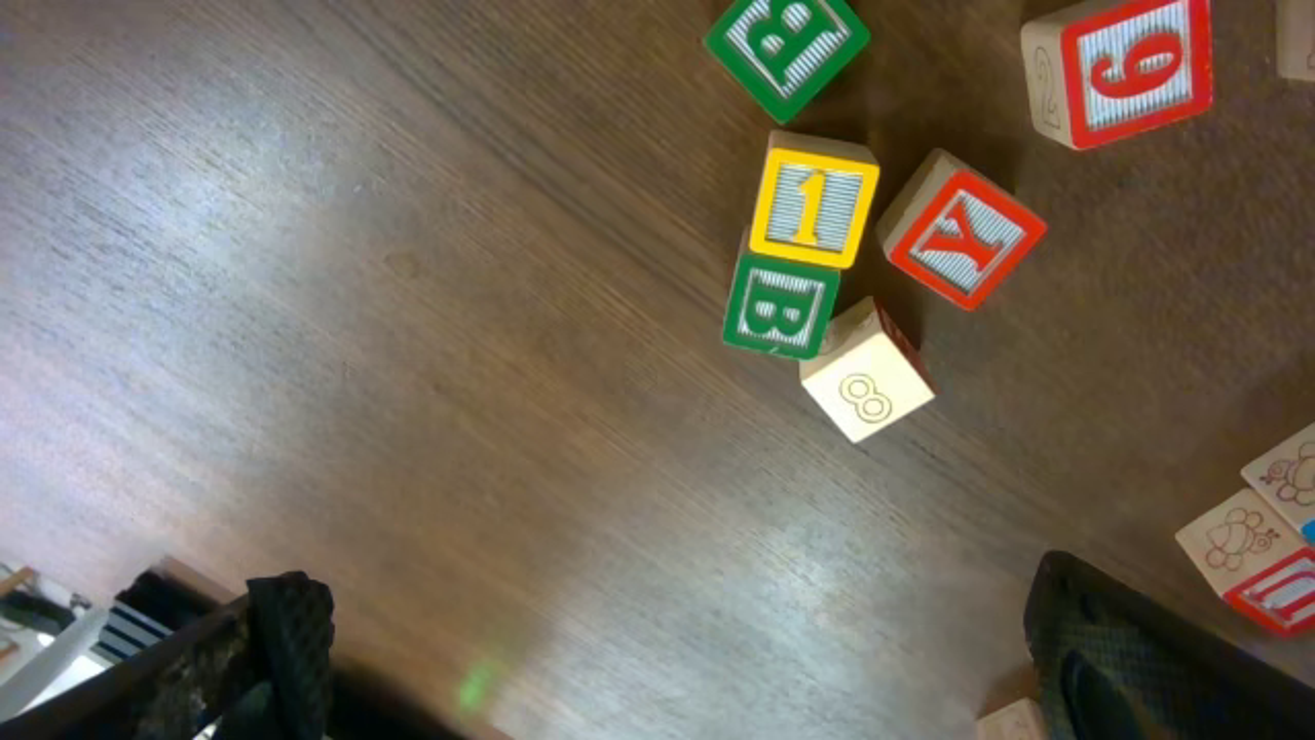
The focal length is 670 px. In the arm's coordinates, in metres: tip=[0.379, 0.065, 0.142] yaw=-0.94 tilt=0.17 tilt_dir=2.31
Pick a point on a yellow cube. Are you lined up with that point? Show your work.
Yellow cube: at (818, 173)
Where the gripper would land: (722, 300)
Offset right in the picture: about 0.024 m
Offset up in the picture: about 0.040 m
Picture right, in the arm's axes = (cos(yaw), sin(yaw)) = (cos(-0.94), sin(-0.94)) = (0.590, -0.808)
Picture up, in the arm's axes = (-sin(yaw), cos(yaw)) = (0.808, 0.590)
Move = offset right * picture right + offset up * picture up = 0.024 * (0.590, -0.808) + 0.040 * (0.808, 0.590) = (0.046, 0.004) m
Target = tip + move = (0.379, 0.065) + (0.046, 0.004) = (0.425, 0.069) m
Length of the move = sqrt(0.046^2 + 0.004^2) = 0.046 m
Lined up (within 0.02 m)? 0.046 >= 0.02, so no
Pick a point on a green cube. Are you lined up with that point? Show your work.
Green cube: at (783, 294)
Where the gripper would land: (722, 300)
Offset right in the picture: about 0.019 m
Offset up in the picture: about 0.004 m
Picture right, in the arm's axes = (cos(yaw), sin(yaw)) = (cos(-0.94), sin(-0.94)) = (0.590, -0.808)
Picture up, in the arm's axes = (-sin(yaw), cos(yaw)) = (0.808, 0.590)
Move = offset right * picture right + offset up * picture up = 0.019 * (0.590, -0.808) + 0.004 * (0.808, 0.590) = (0.014, -0.013) m
Target = tip + move = (0.379, 0.065) + (0.014, -0.013) = (0.393, 0.052) m
Length of the move = sqrt(0.014^2 + (-0.013)^2) = 0.019 m
Lined up (within 0.02 m)? 0.019 < 0.02, so yes
